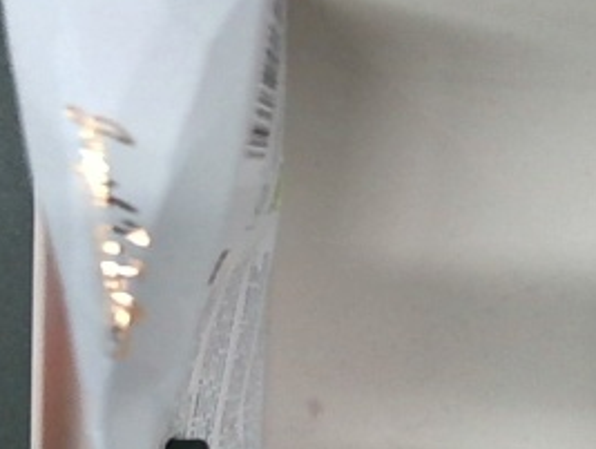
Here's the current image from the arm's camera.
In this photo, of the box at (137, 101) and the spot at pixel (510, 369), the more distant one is the spot at pixel (510, 369).
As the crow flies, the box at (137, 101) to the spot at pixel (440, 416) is 14.3 cm.
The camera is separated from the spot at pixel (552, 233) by 21.9 cm.
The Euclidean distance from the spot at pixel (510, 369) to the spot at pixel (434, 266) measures 3.2 cm.
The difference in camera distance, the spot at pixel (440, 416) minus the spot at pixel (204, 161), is 11.4 cm.
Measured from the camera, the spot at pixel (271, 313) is 21.8 cm away.
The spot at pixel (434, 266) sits 21.9 cm from the camera.
